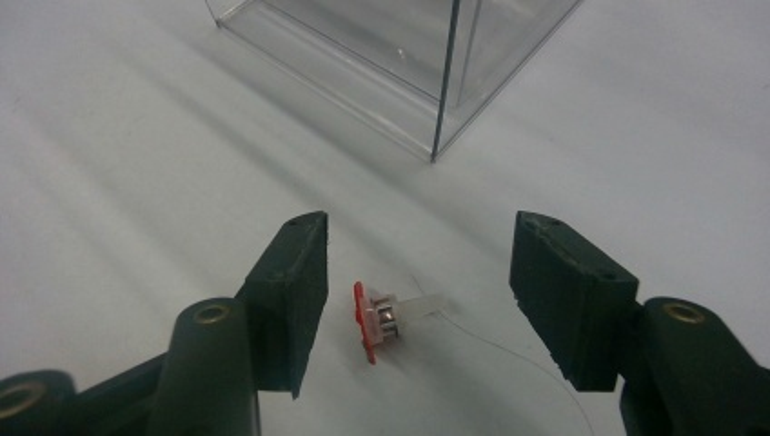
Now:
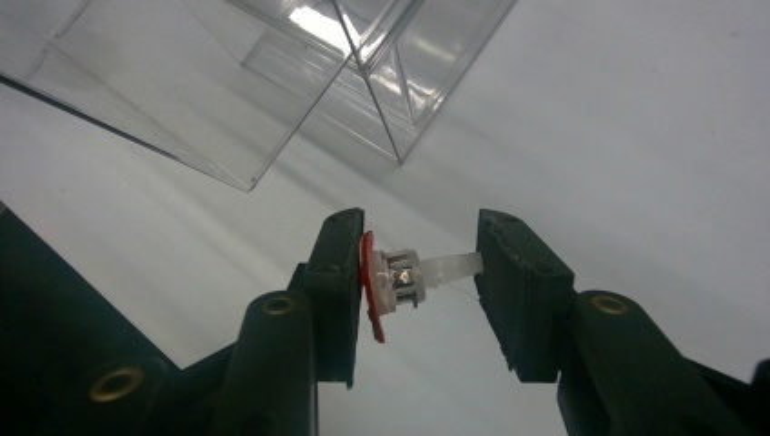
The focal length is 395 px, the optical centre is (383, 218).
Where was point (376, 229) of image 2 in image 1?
[388, 249]
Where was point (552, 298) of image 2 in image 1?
on the gripper
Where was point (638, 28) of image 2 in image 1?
[731, 46]
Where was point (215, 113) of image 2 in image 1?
[164, 72]
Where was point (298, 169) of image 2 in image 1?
[274, 153]
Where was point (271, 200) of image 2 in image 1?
[221, 191]
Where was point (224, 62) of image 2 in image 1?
[195, 20]
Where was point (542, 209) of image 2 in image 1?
[646, 243]
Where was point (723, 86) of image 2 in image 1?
out of view
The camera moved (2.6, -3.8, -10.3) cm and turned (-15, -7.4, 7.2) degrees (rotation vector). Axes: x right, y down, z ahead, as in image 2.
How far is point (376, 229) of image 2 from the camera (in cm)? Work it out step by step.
Same point in image 1: (388, 249)
Lens distortion: small
With the camera's turn undone = (388, 249) rotated by (15, 7.4, -7.2) degrees = (437, 140)
Shift in y = 140 − 229 = -89 px
Pixels from centre = 140 − 218 = -78 px
Depth = (focal length × move down − pixels from centre × move ahead) ÷ shift = (395 × (-3.8) − (-78) × (-10.3)) ÷ (-89) = (-1501 − 803.4) ÷ (-89) = -2304.4 ÷ (-89) = 25.9 cm
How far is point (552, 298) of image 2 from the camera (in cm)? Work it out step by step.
Same point in image 1: it moves with the camera, so can't triangulate
Depth ≈ 7.4 cm
